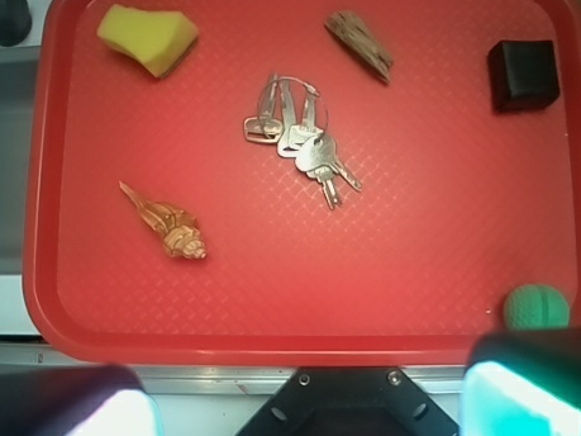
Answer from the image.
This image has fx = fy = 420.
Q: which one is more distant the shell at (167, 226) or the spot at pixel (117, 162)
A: the spot at pixel (117, 162)
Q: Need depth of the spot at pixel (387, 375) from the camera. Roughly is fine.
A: 251 millimetres
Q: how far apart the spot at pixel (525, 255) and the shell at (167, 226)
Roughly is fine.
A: 235 millimetres
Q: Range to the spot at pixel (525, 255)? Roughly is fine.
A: 272 millimetres
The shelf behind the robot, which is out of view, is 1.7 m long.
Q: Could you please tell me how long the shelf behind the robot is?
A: The shelf behind the robot is 1.7 m long.
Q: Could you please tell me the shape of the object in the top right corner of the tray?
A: Cube-like block
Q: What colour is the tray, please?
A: The tray is red.
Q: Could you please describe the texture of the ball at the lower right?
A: Dimpled, with a groove
